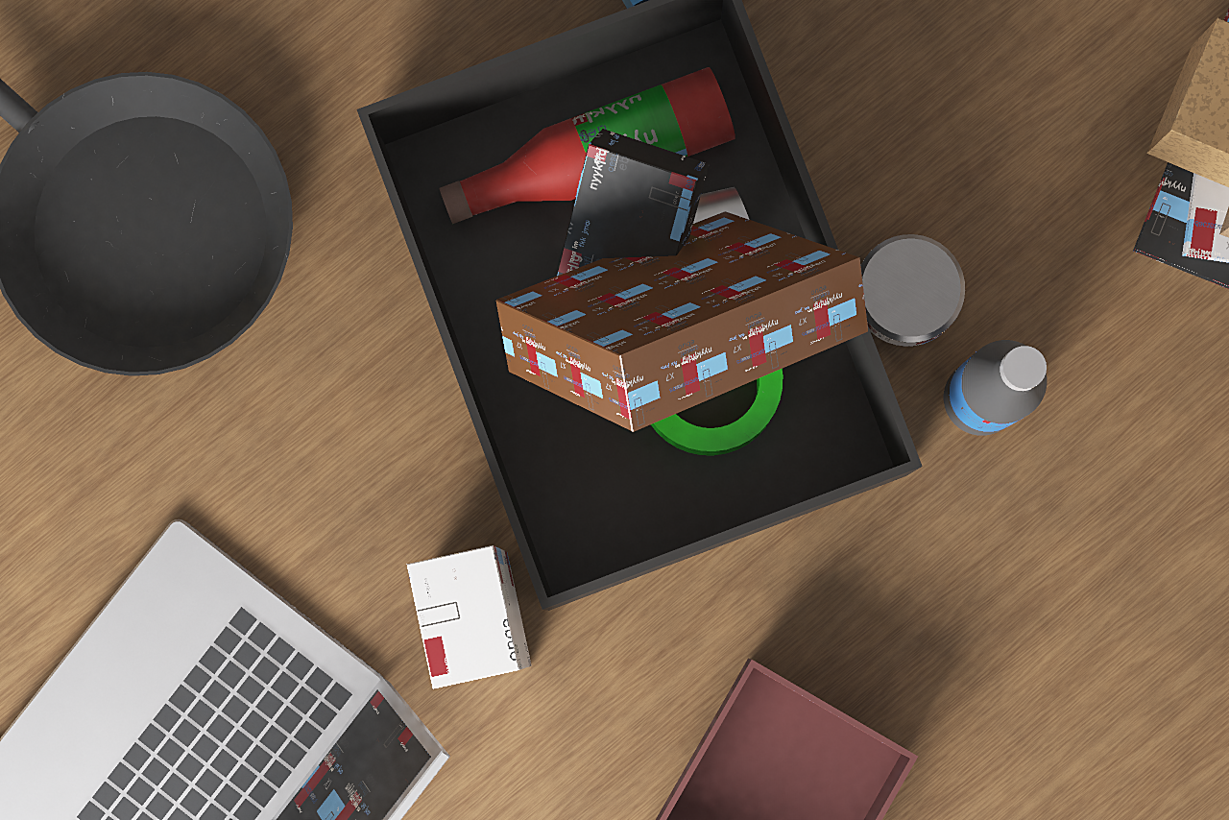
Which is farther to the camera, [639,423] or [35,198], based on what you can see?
[35,198]

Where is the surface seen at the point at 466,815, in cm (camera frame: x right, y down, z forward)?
(-11.6, 31.7, 193.0)

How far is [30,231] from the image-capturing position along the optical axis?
196.8cm

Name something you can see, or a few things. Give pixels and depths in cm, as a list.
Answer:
- pan [139,222]: 197.1 cm
- box [683,320]: 171.0 cm

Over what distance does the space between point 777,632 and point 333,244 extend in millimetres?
467

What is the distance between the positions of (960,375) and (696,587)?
10.69 inches

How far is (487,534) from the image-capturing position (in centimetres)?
194.9

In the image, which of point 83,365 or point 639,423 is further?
point 83,365

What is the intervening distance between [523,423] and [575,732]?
0.245 m

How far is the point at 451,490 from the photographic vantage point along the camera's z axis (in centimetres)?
195.3

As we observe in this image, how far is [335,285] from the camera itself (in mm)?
1968

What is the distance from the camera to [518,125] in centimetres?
197.4

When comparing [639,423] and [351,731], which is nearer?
[639,423]

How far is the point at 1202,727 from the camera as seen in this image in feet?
6.321

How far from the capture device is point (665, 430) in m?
1.903

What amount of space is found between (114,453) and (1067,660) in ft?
2.517

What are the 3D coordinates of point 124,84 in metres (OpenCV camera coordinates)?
(-0.386, -0.256, 1.948)

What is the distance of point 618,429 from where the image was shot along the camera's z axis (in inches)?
76.83
